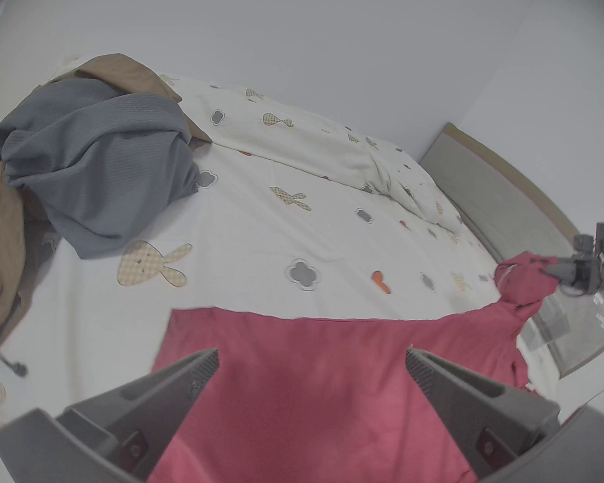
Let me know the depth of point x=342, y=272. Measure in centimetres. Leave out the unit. 27.7
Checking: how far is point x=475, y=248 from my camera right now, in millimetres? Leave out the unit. 666
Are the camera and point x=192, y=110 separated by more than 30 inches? No
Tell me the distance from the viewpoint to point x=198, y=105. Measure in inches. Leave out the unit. 18.1
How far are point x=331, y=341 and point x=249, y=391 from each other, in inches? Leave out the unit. 3.6
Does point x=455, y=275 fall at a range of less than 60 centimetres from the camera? Yes
